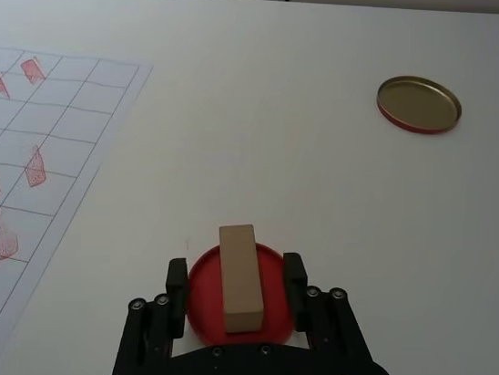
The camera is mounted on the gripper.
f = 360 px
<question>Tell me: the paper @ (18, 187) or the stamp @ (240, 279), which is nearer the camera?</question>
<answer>The stamp</answer>
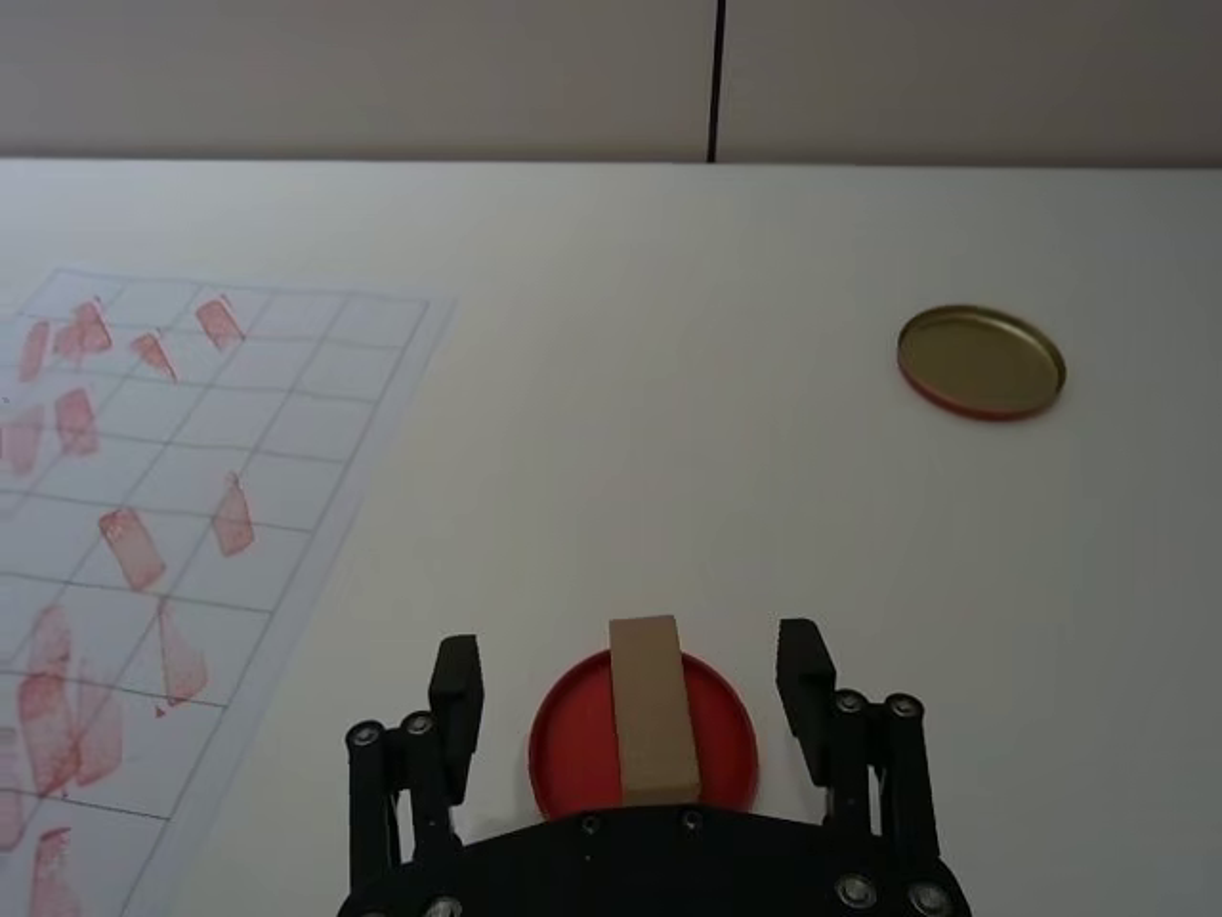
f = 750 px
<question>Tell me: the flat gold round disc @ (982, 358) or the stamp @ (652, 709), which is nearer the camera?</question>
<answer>The stamp</answer>
